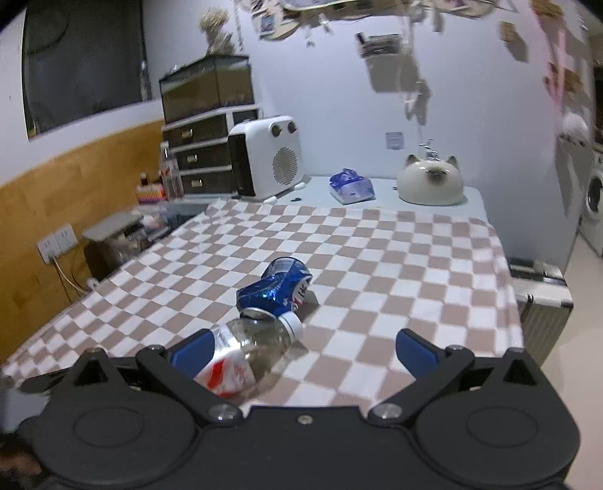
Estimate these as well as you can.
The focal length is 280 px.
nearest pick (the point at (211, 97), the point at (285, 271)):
the point at (285, 271)
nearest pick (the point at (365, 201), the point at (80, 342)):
the point at (80, 342)
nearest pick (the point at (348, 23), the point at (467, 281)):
the point at (467, 281)
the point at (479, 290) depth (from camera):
34 cm
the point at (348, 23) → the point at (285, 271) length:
80 cm
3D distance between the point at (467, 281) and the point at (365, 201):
38 cm
